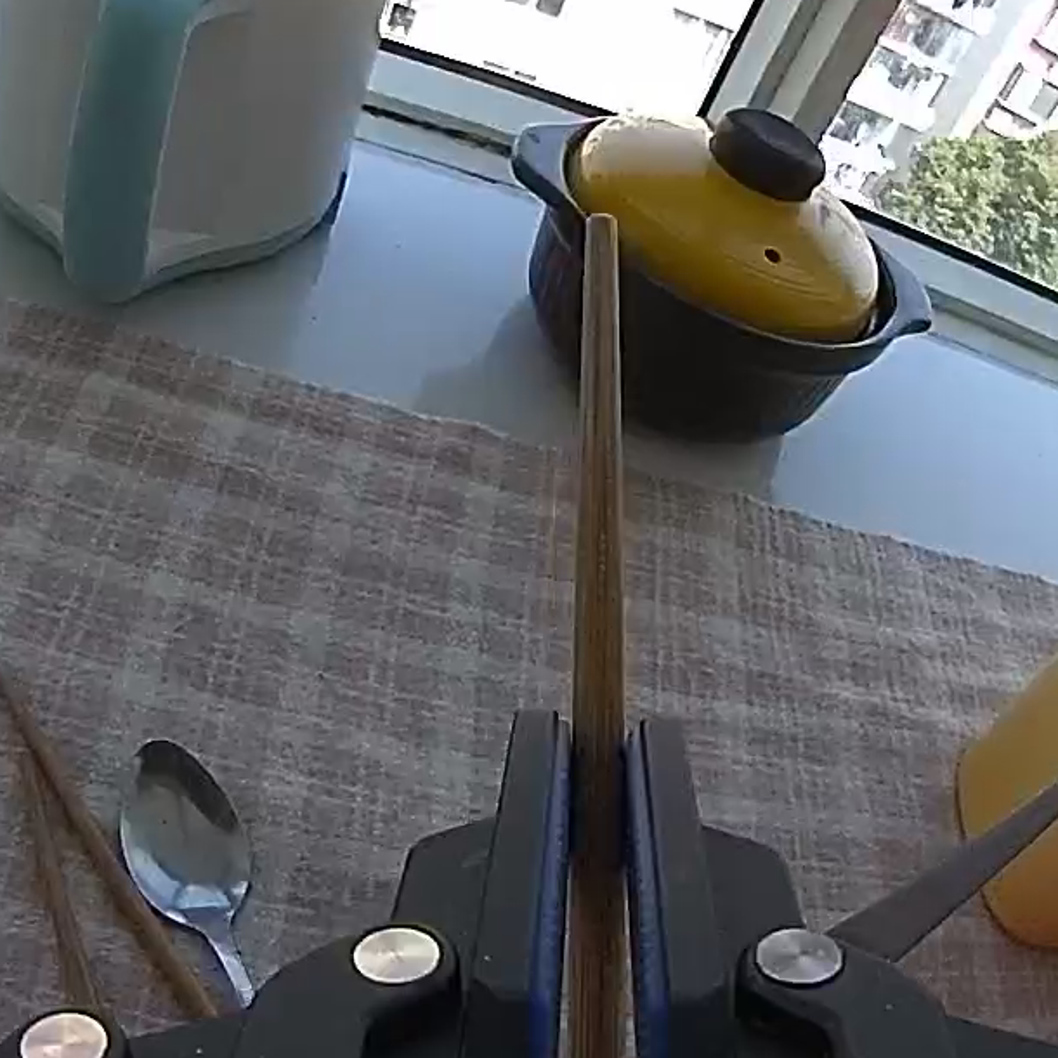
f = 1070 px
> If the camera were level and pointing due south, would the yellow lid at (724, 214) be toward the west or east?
west
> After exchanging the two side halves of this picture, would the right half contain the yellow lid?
no
